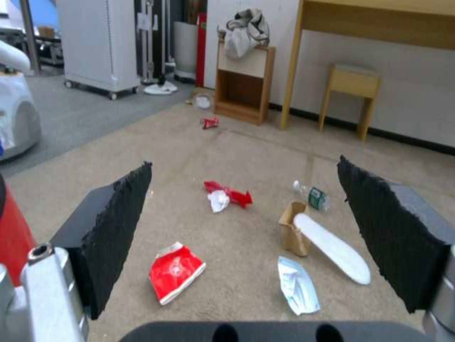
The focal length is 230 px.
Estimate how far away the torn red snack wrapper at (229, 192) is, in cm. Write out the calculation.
Real size ≈ 22.2 cm
Edges: (205, 181), (252, 202)
Apparent size = √((252 - 205)² + (202 - 181)²) = 51 px
Depth = focal length · real size / apparent size = 230 · 22.2 / 51 = 100.1 cm
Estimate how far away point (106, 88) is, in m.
1.859
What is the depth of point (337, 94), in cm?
197.2
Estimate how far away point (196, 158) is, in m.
1.248
